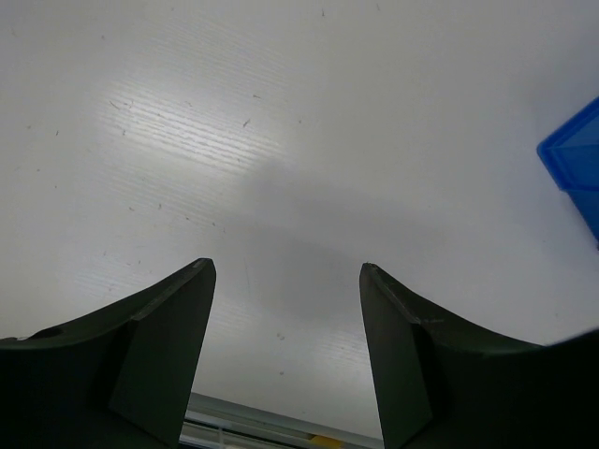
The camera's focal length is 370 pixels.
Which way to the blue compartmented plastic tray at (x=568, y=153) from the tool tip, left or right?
Right.
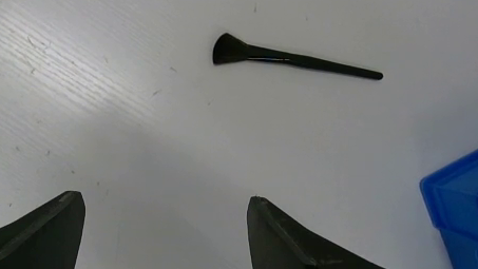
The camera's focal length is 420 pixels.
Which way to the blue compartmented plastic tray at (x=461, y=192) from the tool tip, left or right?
Right.
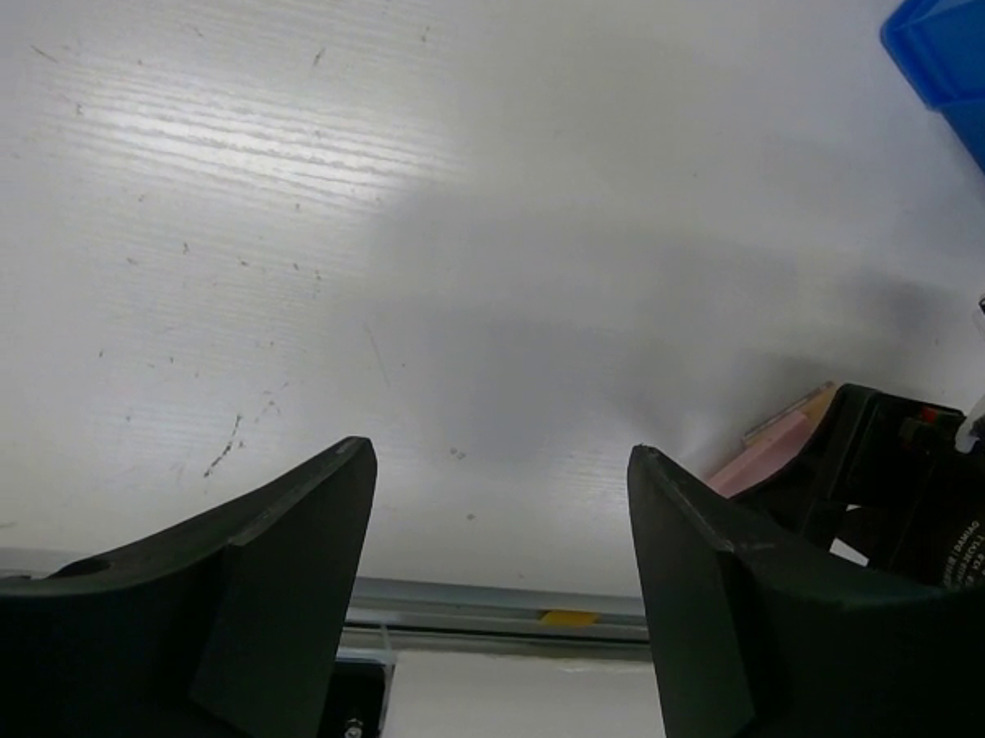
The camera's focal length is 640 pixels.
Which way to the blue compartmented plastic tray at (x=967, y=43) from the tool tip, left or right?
Right.
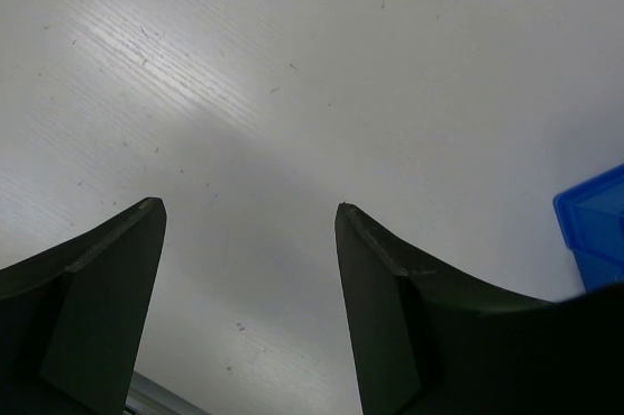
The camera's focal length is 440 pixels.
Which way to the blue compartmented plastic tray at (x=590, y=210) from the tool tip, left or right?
Right.
